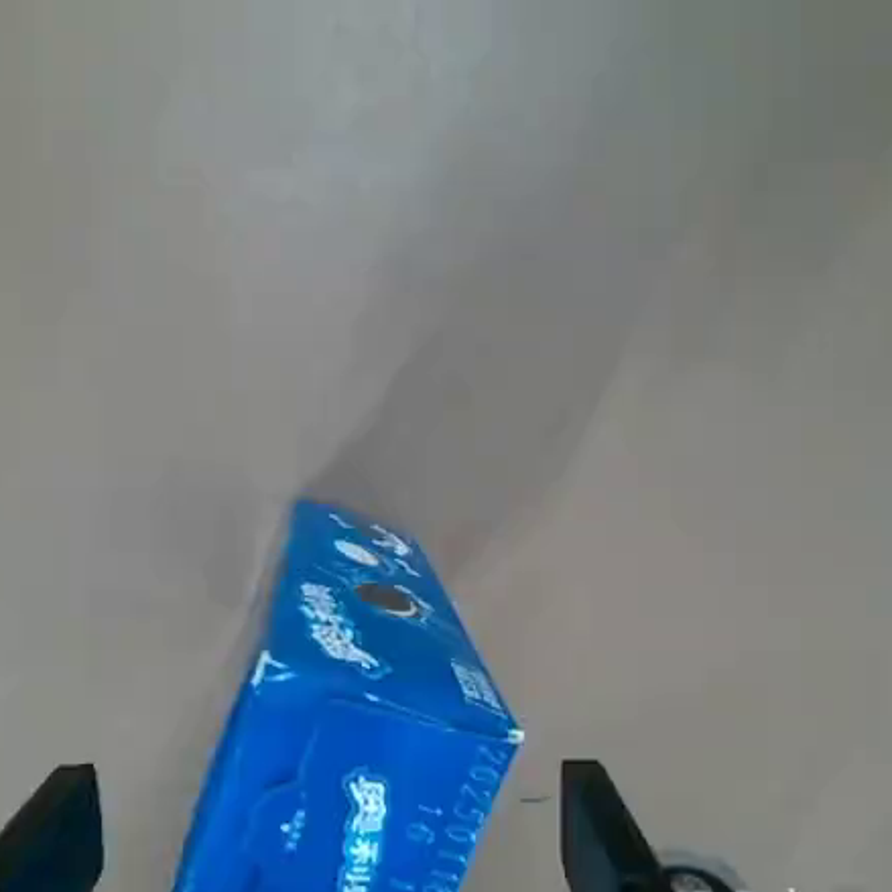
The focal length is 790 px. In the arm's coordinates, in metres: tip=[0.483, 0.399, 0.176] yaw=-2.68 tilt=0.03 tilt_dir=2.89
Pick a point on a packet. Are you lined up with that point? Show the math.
Packet: pixel (358, 748)
Spot straight below the gripper: (337, 766)
Error right in the picture ≈ 0.004 m
Error up in the picture ≈ 0.008 m
Picture right, in the arm's axes = (cos(yaw), sin(yaw)) = (cos(-2.68), sin(-2.68)) = (-0.895, -0.445)
Picture up, in the arm's axes = (-sin(yaw), cos(yaw)) = (0.445, -0.895)
Move = error right × picture right + error up × picture up = 0.004 × (-0.895, -0.445) + 0.008 × (0.445, -0.895) = (0.000, -0.009) m
Target = tip + move = (0.483, 0.399) + (0.000, -0.009) = (0.483, 0.390) m
Length of the move = √(0.000² + (-0.009)²) = 0.009 m
Lined up (within 0.02 m)? 0.009 < 0.02, so yes
